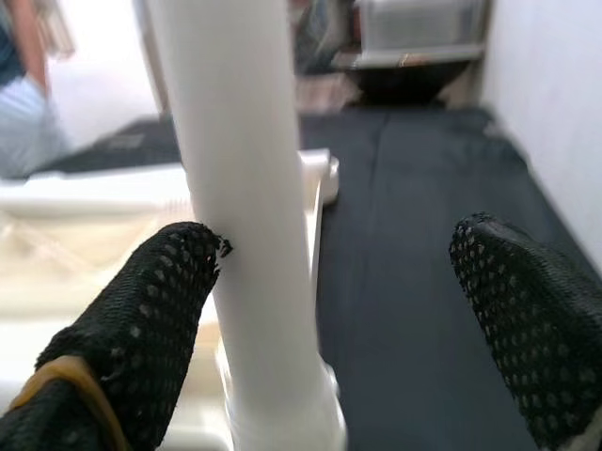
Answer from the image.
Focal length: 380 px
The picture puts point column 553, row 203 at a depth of 16.3 in.
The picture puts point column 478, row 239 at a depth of 3.3 in.
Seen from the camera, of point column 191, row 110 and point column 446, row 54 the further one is point column 446, row 54.
